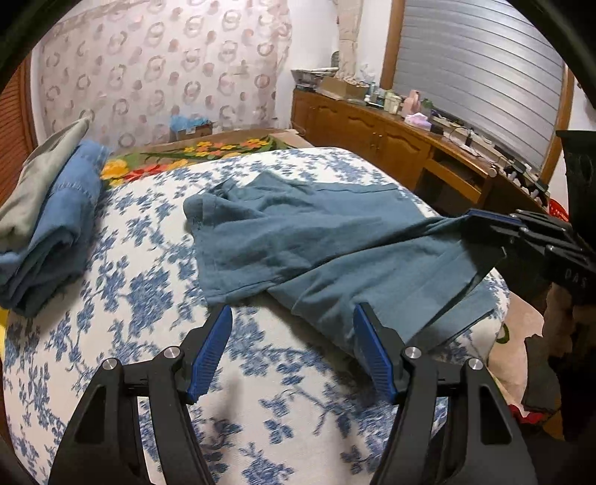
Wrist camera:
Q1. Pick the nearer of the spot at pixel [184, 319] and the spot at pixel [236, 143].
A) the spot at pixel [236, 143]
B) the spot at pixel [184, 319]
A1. B) the spot at pixel [184, 319]

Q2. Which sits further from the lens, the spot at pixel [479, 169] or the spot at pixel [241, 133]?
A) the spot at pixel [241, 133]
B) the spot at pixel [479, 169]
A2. A) the spot at pixel [241, 133]

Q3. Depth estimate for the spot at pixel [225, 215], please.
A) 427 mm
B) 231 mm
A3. B) 231 mm

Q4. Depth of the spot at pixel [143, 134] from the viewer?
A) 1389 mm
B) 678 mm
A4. A) 1389 mm

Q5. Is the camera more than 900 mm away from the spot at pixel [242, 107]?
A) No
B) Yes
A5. B) Yes

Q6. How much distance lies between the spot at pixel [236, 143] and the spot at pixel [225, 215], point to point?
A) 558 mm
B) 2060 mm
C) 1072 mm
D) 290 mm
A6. C) 1072 mm

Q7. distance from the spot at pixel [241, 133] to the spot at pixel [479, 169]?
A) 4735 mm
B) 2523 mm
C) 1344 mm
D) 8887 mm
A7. C) 1344 mm

